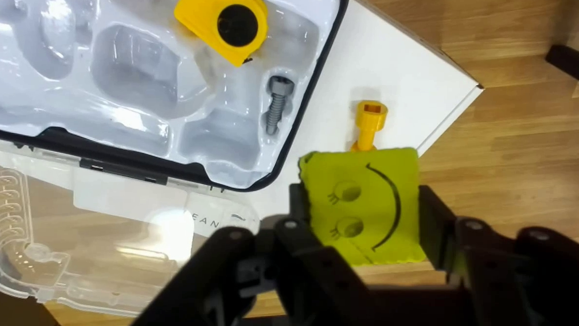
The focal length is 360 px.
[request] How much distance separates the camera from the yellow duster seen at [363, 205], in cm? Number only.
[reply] 15.4
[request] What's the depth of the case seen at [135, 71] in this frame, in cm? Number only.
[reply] 31.3
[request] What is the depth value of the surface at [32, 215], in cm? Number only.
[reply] 46.6
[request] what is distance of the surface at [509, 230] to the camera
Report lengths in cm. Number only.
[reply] 65.7
